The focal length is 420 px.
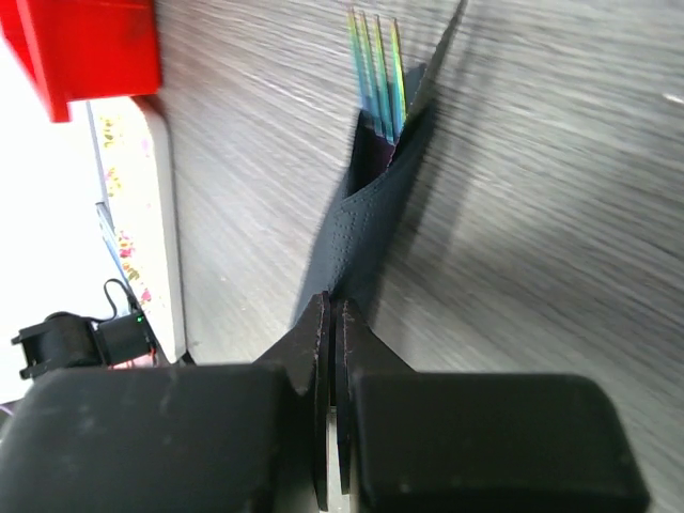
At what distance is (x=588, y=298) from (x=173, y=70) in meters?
0.294

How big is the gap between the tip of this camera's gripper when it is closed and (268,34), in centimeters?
12.8

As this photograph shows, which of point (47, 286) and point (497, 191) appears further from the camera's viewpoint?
point (47, 286)

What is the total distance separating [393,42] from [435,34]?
1.5 cm

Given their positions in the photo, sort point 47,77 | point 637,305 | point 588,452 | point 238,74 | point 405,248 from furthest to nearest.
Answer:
1. point 47,77
2. point 238,74
3. point 405,248
4. point 637,305
5. point 588,452

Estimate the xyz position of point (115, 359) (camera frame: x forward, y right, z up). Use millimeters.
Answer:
(549, -301, -137)

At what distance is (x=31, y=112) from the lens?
2.055 feet

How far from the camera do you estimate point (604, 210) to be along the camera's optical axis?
98mm

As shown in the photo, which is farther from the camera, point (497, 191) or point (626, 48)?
point (497, 191)

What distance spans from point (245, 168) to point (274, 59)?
0.227 feet

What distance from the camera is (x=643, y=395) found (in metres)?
0.101

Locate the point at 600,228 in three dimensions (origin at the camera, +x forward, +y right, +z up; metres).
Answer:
(0.099, 0.061, 0.007)

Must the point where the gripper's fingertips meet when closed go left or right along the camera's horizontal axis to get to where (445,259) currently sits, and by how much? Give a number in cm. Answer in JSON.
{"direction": "right", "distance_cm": 3.7}

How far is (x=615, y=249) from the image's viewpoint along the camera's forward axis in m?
0.098

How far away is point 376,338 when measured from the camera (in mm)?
102

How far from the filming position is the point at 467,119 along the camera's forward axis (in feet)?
0.393

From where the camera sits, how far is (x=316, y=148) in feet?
0.594

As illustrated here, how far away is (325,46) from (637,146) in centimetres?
11.5

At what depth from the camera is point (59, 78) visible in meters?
0.258

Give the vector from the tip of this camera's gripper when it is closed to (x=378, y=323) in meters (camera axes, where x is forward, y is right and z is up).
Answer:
(0.029, 0.018, -0.011)

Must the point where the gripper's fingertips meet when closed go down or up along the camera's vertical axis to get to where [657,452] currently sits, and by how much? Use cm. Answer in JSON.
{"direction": "down", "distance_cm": 3.0}

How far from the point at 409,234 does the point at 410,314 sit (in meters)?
0.032

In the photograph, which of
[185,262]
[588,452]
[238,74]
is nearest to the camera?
[588,452]

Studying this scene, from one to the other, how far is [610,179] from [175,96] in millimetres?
290

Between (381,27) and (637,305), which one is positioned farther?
(381,27)

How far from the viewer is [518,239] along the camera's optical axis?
0.117 meters

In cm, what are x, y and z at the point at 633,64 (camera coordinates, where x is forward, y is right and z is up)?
(8.6, 6.0, 4.0)
